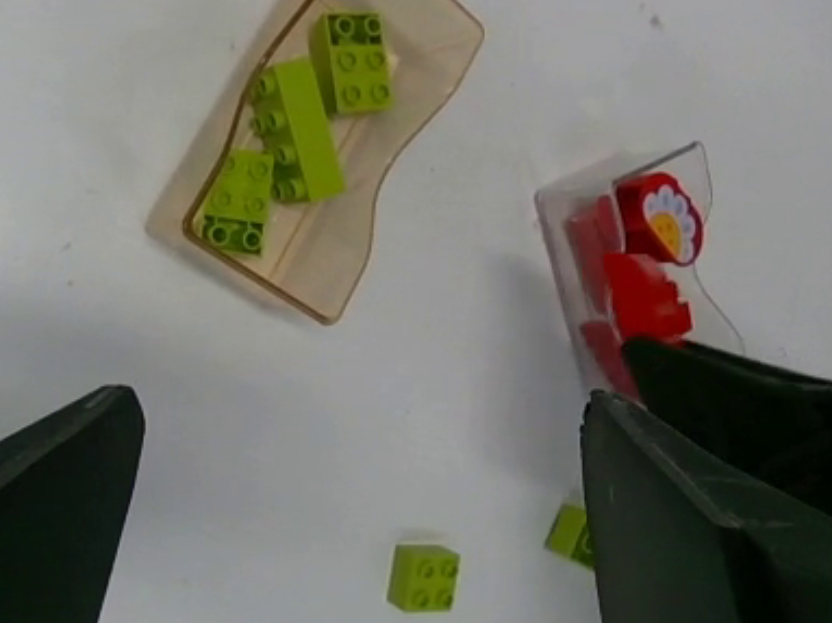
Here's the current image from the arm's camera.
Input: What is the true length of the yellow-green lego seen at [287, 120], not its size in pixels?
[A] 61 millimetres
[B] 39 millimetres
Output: A
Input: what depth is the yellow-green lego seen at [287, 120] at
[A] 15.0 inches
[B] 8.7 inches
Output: A
